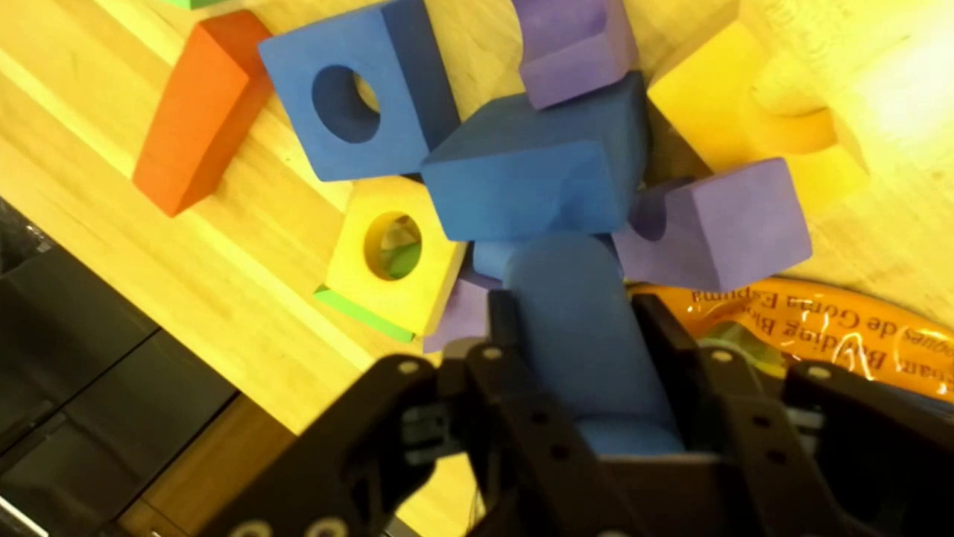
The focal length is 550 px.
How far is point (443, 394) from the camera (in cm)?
11.8
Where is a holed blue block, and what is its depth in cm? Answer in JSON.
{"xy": [394, 104], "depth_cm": 24.8}
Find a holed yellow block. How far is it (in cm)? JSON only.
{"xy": [402, 301], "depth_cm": 28.9}
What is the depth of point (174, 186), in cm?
35.0
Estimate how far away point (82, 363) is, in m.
1.950
